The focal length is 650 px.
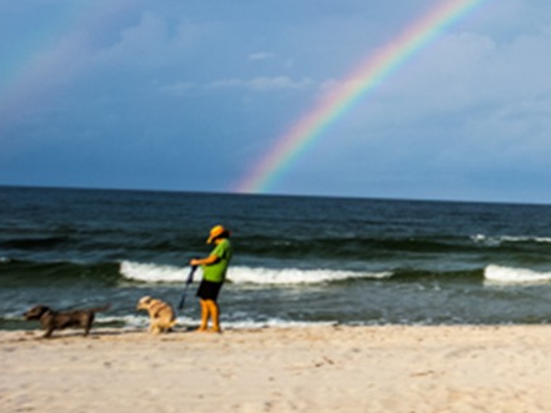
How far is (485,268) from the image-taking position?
21.8m

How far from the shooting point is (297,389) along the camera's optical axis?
6.47 metres

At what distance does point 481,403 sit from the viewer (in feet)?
19.9

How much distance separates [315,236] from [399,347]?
2622 cm

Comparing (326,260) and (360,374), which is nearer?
(360,374)

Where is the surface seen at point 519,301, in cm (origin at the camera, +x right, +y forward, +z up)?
(608, 1608, -237)

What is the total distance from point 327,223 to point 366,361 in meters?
40.8

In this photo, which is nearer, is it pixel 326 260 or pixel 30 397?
pixel 30 397

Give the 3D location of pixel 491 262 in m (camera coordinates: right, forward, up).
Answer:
(8.40, 25.05, -2.19)

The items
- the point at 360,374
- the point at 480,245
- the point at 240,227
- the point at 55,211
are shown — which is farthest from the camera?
the point at 55,211

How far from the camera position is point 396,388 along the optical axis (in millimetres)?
6581

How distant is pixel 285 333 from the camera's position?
10329mm

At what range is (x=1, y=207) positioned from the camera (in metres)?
57.4

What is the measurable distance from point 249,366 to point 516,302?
1048cm

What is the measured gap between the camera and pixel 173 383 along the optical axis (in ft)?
21.9

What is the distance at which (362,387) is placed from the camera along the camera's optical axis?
6629mm

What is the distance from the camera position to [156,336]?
389 inches

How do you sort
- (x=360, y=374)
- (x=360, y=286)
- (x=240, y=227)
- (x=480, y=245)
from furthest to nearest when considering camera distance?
(x=240, y=227)
(x=480, y=245)
(x=360, y=286)
(x=360, y=374)

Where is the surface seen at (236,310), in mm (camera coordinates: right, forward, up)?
(-840, 14004, -2252)

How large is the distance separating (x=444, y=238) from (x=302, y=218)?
65.3 feet

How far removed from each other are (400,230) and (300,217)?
13792 mm

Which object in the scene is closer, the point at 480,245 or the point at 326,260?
the point at 326,260

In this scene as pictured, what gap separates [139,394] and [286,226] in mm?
37883
